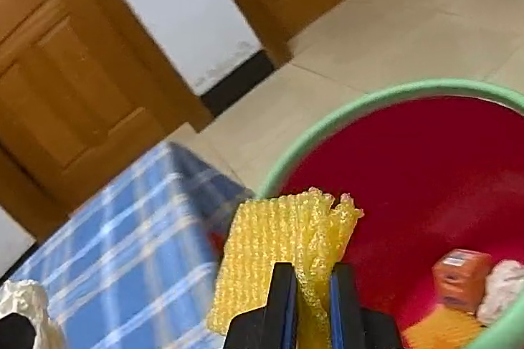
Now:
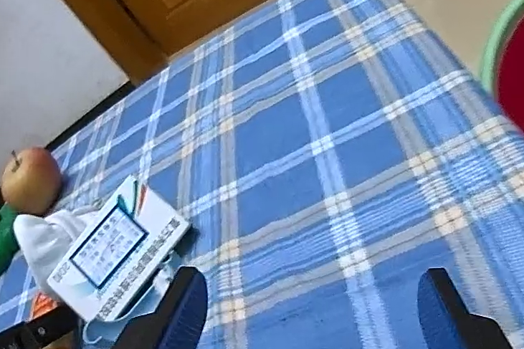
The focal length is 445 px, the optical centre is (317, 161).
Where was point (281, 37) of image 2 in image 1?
[100, 232]
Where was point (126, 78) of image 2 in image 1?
[32, 239]
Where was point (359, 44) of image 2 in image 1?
[145, 240]
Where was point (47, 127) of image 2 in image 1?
out of view
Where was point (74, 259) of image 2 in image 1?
out of view
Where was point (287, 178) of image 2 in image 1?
out of view
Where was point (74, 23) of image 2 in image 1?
out of view
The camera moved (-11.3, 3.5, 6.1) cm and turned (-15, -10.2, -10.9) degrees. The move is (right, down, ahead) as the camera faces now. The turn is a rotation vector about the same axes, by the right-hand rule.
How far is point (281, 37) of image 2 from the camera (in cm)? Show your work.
In image 1: (100, 232)
Lens distortion: too large to triangulate
Depth by eye ≈ 38.5 cm
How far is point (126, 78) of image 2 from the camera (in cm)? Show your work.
In image 1: (32, 239)
Lens distortion: too large to triangulate
Depth by eye ≈ 181.8 cm
